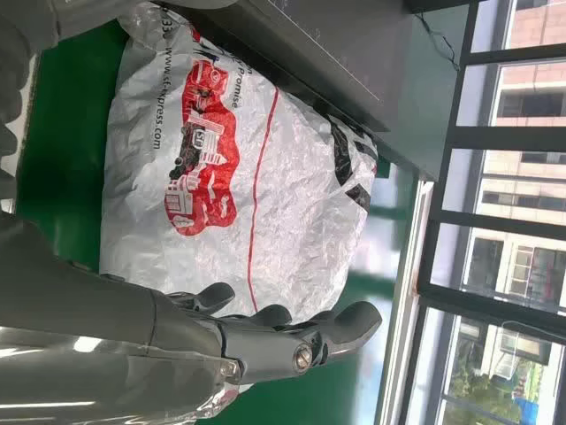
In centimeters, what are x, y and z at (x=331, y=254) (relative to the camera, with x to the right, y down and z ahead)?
(5.8, 5.1, 45.9)

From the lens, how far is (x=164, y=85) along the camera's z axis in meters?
0.278

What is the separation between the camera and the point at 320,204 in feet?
1.462

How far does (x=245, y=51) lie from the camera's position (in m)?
0.334

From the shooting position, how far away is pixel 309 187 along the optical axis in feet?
1.364

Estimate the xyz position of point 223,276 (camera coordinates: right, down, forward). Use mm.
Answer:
(-53, 57, 335)

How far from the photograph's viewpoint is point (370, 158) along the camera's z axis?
50.4cm

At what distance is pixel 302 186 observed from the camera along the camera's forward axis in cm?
40.8

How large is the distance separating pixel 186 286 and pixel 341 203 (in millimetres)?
230

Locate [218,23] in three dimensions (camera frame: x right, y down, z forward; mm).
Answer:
(-51, -150, 301)

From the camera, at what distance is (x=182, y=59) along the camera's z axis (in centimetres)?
28.2

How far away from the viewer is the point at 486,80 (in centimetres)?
309.5

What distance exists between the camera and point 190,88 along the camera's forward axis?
0.939 feet
